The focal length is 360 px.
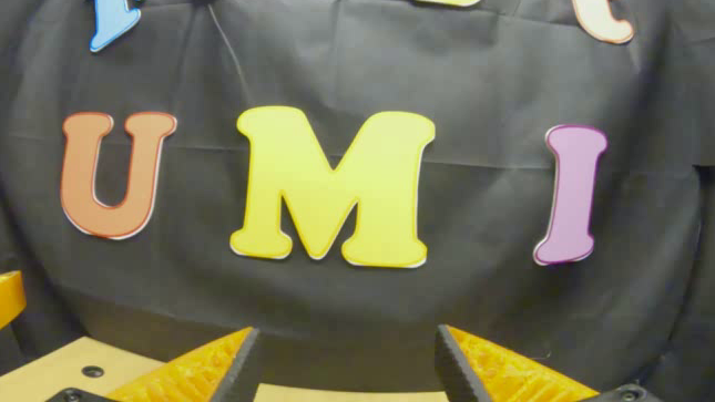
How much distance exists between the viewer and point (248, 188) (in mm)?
568

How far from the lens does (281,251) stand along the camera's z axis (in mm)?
570

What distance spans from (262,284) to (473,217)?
38.2 centimetres

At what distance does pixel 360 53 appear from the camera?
0.588 meters

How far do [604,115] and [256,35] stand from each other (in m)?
0.720

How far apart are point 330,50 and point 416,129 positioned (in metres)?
0.226

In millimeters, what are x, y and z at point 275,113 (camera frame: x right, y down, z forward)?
(-140, -169, 577)

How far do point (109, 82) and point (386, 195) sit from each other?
0.644 meters

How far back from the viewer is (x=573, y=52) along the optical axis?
0.590 m

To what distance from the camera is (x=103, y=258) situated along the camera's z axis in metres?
0.581

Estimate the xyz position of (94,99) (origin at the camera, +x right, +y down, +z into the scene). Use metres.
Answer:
(-0.567, -0.246, 0.581)

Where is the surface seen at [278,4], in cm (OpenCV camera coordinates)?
(-15.2, -43.5, 58.3)

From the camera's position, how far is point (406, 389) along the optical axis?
64.1cm

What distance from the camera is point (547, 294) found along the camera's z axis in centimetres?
60.6

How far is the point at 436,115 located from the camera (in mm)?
587

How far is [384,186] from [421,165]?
0.249 ft

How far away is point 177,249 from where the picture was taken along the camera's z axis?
57.0 centimetres

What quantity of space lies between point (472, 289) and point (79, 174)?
2.690 feet
